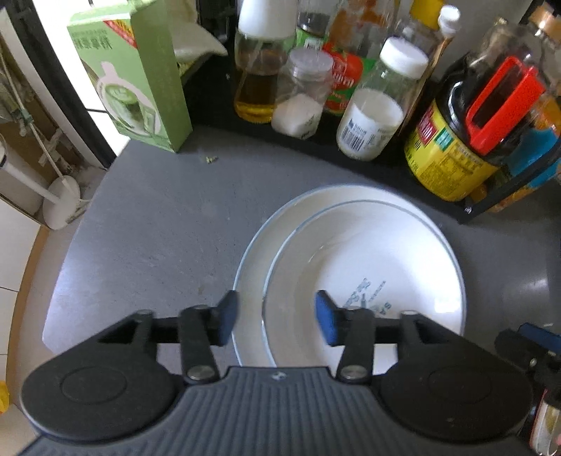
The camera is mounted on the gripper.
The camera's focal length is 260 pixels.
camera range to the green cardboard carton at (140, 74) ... 15.3 cm.
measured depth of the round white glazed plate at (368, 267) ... 21.9 cm.
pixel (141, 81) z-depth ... 16.1 cm.
